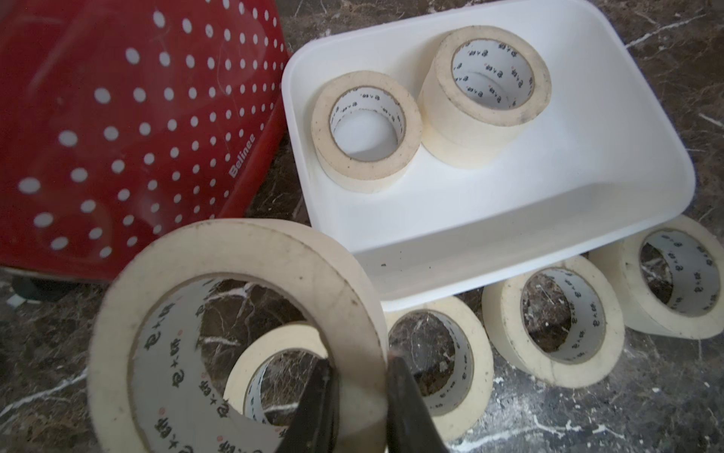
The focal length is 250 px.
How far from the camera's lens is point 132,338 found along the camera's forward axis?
0.267 feet

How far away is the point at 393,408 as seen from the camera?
7.3 cm

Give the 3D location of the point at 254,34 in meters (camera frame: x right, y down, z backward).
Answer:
(-0.083, -0.142, -0.200)

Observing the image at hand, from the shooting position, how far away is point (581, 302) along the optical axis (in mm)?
257

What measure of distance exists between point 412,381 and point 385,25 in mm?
292

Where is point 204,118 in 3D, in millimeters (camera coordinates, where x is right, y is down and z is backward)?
(-109, -71, -180)

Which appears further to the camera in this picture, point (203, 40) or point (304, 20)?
point (304, 20)

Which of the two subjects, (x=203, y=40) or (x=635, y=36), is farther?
(x=635, y=36)

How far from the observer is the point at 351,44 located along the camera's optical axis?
0.837 feet

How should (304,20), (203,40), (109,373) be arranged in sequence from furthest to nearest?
1. (304,20)
2. (203,40)
3. (109,373)

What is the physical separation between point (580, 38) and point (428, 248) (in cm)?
28.4

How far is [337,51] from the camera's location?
0.26 m

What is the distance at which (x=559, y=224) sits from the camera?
0.939ft

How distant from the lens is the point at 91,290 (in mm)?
256

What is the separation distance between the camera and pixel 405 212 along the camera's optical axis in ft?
0.94

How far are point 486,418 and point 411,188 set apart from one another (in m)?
0.23

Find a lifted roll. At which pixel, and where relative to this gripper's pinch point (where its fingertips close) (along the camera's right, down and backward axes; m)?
(242, 244), offset (-0.036, -0.045, 0.018)

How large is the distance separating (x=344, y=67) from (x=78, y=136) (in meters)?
0.23
